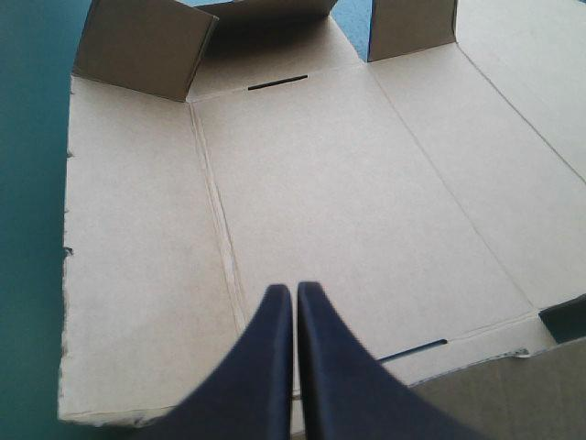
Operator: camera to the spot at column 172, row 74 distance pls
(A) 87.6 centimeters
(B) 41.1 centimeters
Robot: (B)
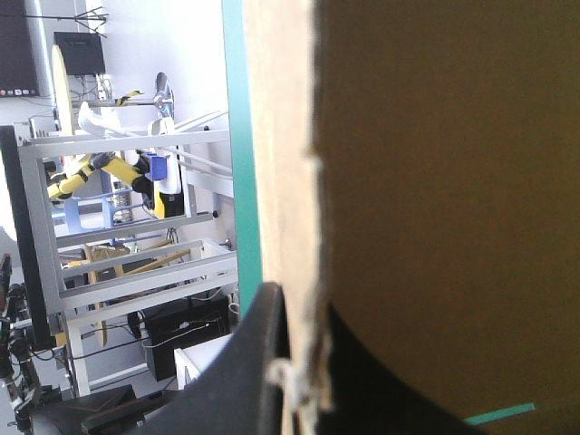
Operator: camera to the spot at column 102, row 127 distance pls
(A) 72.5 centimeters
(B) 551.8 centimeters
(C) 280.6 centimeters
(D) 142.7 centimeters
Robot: (C)
